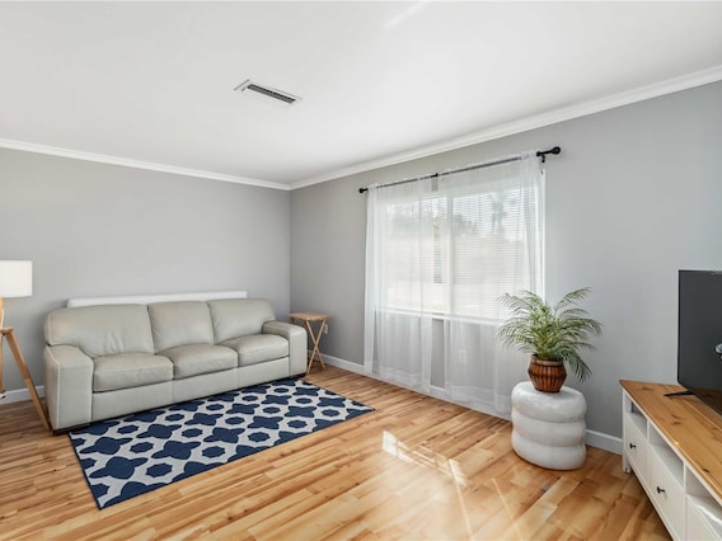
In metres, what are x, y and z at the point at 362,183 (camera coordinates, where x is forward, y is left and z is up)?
(4.68, -0.02, 1.07)

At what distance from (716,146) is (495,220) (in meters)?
1.42

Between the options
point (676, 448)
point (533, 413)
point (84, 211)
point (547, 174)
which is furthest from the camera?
point (84, 211)

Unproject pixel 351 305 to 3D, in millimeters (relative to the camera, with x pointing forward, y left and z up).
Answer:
(4830, 126, -442)

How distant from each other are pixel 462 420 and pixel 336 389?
4.53 ft

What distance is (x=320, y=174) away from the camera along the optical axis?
505 centimetres

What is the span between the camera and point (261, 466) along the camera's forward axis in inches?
99.0

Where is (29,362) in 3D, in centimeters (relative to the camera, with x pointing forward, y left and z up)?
(366, 326, -91)

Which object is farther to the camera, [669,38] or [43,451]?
[43,451]

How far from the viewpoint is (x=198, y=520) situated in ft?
6.45

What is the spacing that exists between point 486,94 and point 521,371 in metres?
2.18

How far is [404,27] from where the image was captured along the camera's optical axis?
1.91 m

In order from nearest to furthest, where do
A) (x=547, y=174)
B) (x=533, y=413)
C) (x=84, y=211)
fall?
1. (x=533, y=413)
2. (x=547, y=174)
3. (x=84, y=211)

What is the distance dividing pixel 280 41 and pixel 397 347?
3.12 m

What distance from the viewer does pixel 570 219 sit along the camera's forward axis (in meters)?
2.98

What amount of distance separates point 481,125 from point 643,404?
2.33 meters

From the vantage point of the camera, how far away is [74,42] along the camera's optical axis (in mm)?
1981

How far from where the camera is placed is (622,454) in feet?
8.69

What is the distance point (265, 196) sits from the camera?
17.9 feet

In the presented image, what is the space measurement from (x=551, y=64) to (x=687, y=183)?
1.17 meters

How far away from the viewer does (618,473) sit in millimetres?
2484

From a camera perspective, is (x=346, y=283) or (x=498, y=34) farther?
(x=346, y=283)
